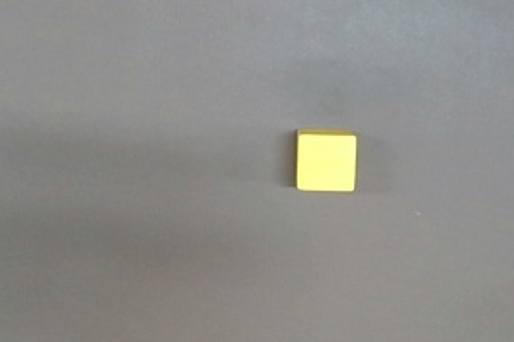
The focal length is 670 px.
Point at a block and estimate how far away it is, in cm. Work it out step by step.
Position in the image: (327, 162)
Endpoints: (292, 159), (356, 162)
Apparent span = sqrt((356 - 292)**2 + (162 - 159)**2) = 64 px
True span ~ 5.5 cm
Distance from the camera = focal length * true span / apparent span = 670 * 5.5 / 64 = 57.6 cm
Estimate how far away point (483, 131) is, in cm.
61.6
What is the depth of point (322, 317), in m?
0.645
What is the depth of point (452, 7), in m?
0.601
